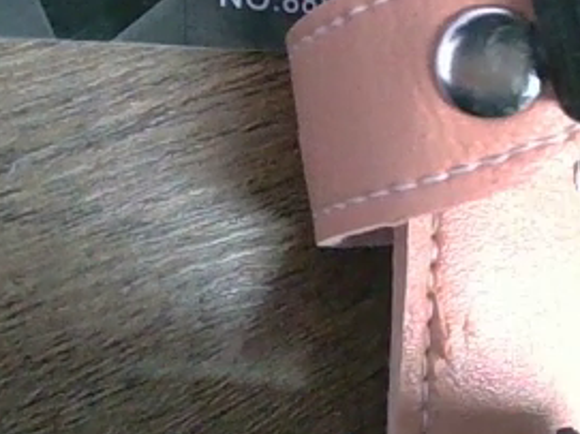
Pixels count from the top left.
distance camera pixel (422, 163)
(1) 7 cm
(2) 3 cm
(1) 7 cm

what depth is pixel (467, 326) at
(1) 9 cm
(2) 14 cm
(1) 9 cm

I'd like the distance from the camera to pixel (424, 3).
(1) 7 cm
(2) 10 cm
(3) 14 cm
(1) 7 cm

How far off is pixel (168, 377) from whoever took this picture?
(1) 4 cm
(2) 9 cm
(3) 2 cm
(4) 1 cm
(2) 9 cm

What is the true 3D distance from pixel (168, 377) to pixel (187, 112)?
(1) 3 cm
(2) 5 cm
(1) 3 cm

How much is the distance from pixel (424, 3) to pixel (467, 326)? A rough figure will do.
4 cm

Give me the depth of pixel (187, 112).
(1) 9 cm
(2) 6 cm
(1) 9 cm

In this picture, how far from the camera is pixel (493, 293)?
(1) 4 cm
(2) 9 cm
(2) 9 cm

